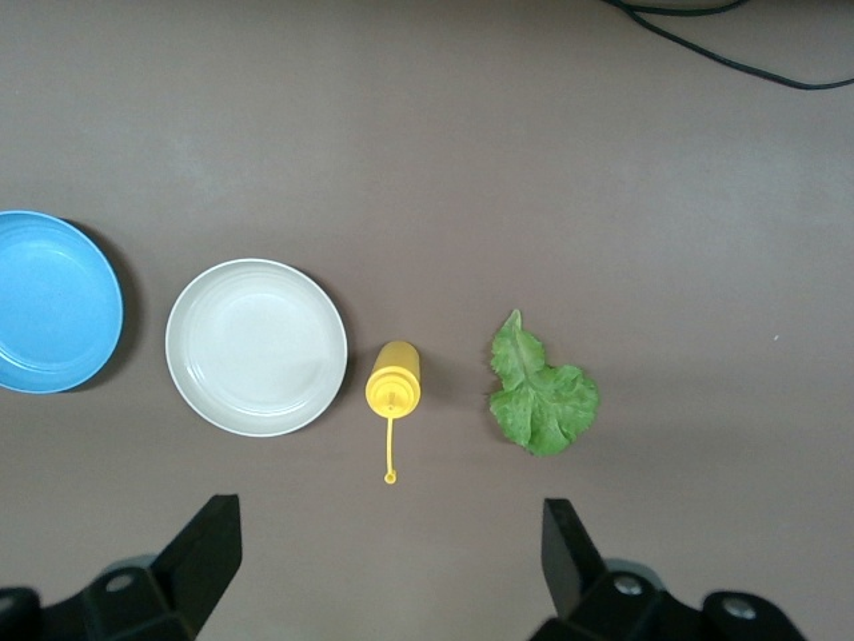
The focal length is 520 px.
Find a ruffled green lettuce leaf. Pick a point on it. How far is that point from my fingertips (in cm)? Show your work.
Where the fingertips would meet: pixel (396, 510), depth ~ 16.4 cm
Ruffled green lettuce leaf: pixel (541, 401), depth ~ 58.6 cm
Forward = object depth - fingertip depth = 58.6 - 16.4 = 42.2 cm
Right of the fingertips ~ 13.6 cm
Down from the fingertips ~ 2.9 cm
Straight-line distance = sqrt(forward**2 + right**2 + down**2) = sqrt(42.2**2 + 13.6**2 + 2.9**2) = 44.4 cm
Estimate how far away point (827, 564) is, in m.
0.63
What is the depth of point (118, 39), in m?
0.54
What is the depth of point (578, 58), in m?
0.54
